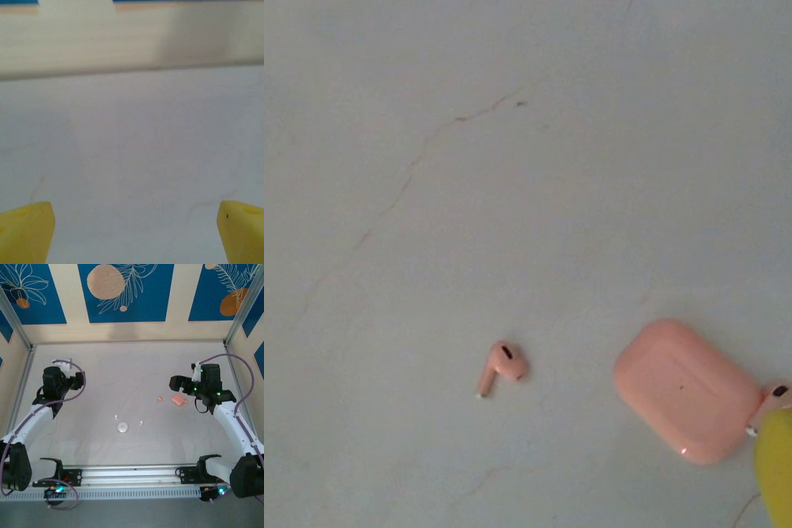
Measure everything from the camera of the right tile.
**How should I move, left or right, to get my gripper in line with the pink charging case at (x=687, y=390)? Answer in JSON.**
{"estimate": "right"}

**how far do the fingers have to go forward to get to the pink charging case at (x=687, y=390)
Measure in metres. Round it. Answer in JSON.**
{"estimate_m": 0.11}

